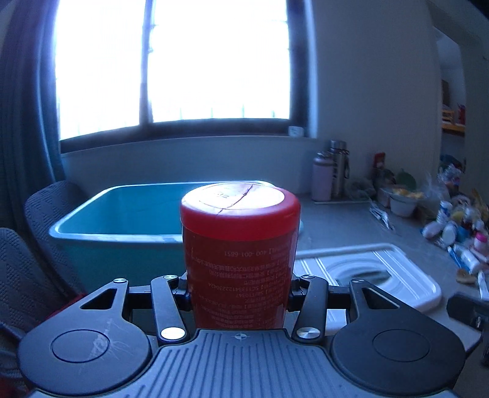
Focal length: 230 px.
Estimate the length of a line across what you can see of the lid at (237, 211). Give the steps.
True span: about 4.4 cm
Opposite edges: (180, 211), (299, 211)
Span in pixels = 299 - 180 = 119 px
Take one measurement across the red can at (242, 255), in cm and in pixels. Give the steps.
True span: about 4.3 cm
Opposite edges: (185, 255), (294, 255)
Span in pixels = 294 - 185 = 109 px
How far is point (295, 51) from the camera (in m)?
0.859
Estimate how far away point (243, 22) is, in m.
0.829
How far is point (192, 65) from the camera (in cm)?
89.2
